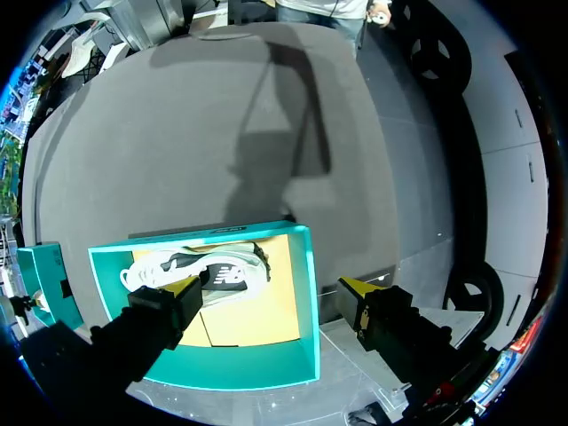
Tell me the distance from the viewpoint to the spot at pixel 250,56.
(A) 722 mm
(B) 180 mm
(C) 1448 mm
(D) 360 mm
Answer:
D
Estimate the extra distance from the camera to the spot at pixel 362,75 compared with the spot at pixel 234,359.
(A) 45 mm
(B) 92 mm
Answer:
B
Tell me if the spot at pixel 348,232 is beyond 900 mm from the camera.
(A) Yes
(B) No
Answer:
B
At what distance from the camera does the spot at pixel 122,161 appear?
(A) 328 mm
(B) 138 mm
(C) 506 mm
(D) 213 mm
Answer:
A
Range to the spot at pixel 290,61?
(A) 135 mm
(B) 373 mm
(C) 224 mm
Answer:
B
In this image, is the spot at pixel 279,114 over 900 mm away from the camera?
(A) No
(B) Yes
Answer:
A
